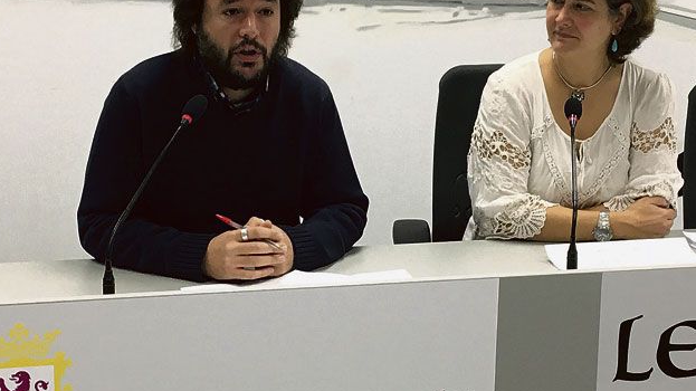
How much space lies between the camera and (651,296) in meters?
1.51

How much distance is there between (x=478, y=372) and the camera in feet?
4.78

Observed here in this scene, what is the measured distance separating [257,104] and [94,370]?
715 mm

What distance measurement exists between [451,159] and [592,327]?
3.26ft

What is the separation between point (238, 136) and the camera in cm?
187

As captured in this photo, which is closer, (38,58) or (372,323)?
(372,323)

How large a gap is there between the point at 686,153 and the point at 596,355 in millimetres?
1085

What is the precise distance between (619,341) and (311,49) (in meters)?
2.05

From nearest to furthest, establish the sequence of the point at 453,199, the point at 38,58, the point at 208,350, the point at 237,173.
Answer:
the point at 208,350 → the point at 237,173 → the point at 453,199 → the point at 38,58

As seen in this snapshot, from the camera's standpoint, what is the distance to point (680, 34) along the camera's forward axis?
3.55 metres

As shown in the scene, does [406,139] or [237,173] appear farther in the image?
[406,139]

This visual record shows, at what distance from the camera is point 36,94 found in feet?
10.5

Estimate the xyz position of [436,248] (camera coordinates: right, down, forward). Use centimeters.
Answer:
(16, 9, 170)

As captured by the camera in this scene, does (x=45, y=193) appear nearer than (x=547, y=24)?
No

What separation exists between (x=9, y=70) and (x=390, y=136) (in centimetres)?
133

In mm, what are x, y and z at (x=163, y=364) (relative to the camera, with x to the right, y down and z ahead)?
(-261, 239, 1354)

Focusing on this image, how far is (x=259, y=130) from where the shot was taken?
6.17 feet

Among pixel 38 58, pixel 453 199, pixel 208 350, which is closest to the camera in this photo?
pixel 208 350

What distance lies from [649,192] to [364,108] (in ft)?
5.08

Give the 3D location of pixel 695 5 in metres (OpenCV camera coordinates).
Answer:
(1.30, -0.71, 3.53)

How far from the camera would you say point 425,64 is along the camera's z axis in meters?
3.40

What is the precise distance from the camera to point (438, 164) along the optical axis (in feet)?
8.02

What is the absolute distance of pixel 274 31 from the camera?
6.29 feet
